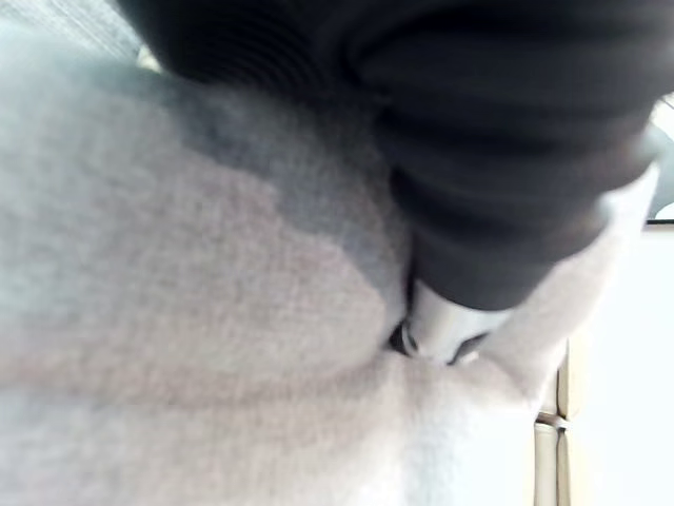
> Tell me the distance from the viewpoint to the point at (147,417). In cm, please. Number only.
6.5
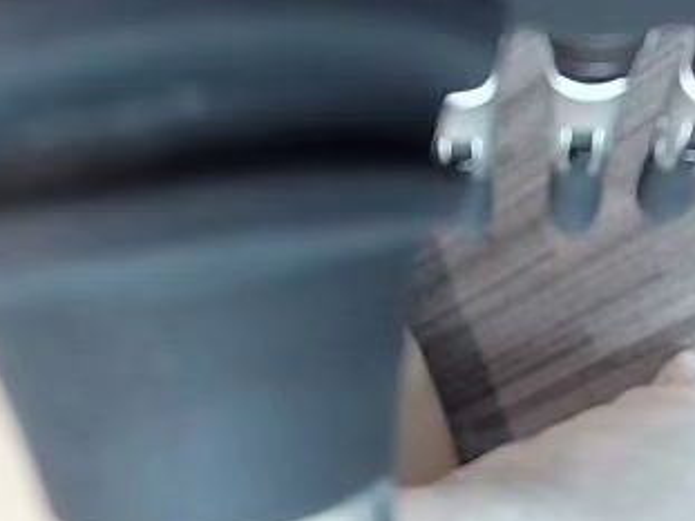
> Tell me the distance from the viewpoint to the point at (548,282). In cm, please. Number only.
63.2
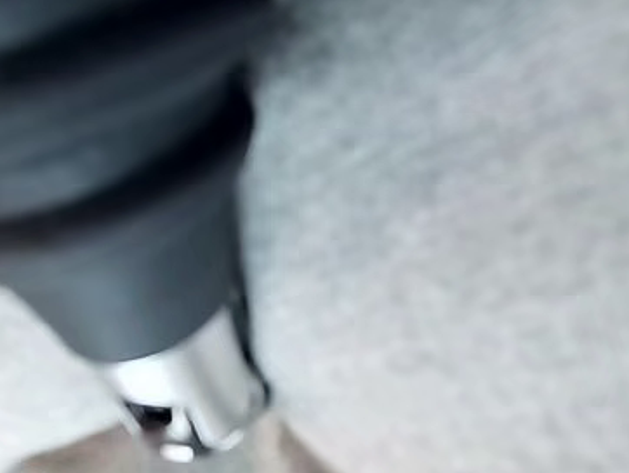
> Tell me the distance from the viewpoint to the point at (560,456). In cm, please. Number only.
7.4
